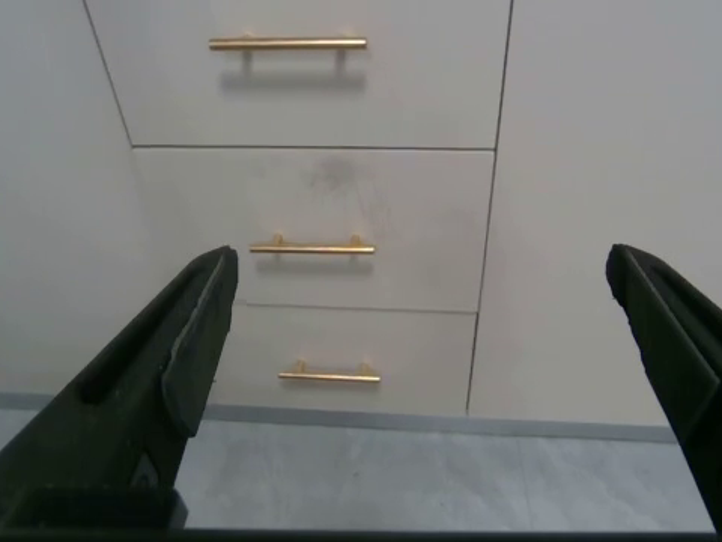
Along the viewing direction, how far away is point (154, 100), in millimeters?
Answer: 532
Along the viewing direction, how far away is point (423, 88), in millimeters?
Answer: 492
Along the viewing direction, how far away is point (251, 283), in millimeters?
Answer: 676
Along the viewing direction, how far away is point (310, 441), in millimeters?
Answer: 834
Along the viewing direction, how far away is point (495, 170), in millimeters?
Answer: 537
